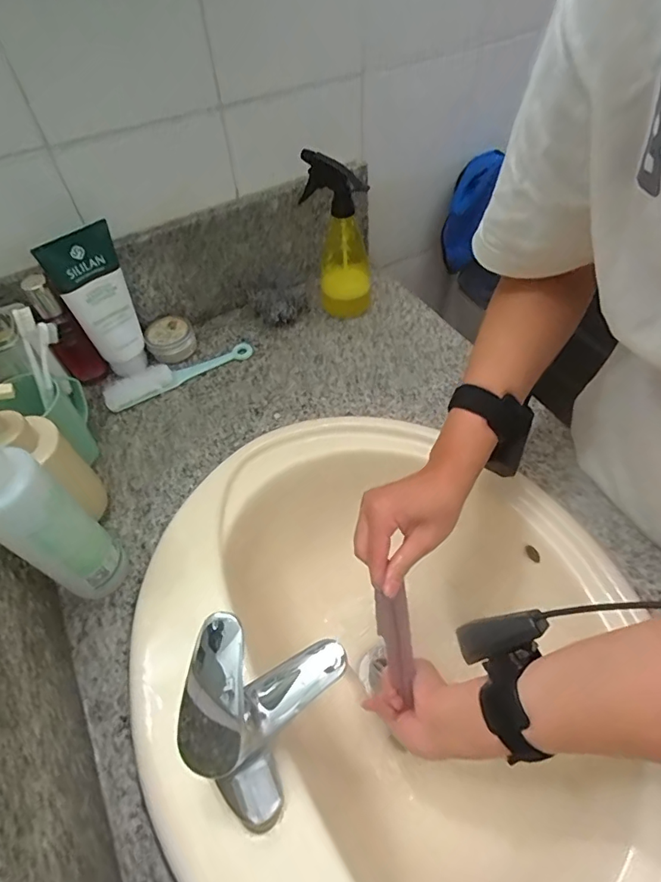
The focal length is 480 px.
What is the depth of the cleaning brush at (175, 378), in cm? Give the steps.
Edge pixels: (104, 403), (248, 343)
True span across the view ≈ 21.3 cm
Span in the image = √((248 - 104)² + (403 - 343)²) = 156 px
Distance = focal length · true span / span in the image = 480 · 21.3 / 156 = 65.5 cm
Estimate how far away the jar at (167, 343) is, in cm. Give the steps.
Edge pixels: (145, 340), (196, 340)
True span across the view ≈ 7.3 cm
Span in the image = 196 - 145 = 51 px
Distance = focal length · true span / span in the image = 480 · 7.3 / 51 = 68.7 cm
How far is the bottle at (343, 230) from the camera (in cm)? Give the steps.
Edge pixels: (332, 158), (337, 318)
True span across the view ≈ 22.1 cm
Span in the image = √((337 - 332)² + (318 - 158)²) = 160 px
Distance = focal length · true span / span in the image = 480 · 22.1 / 160 = 66.3 cm
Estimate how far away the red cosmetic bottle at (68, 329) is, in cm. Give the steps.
Edge pixels: (23, 278), (96, 382)
True span across the view ≈ 16.0 cm
Span in the image = √((96 - 23)² + (382 - 278)²) = 127 px
Distance = focal length · true span / span in the image = 480 · 16.0 / 127 = 60.5 cm
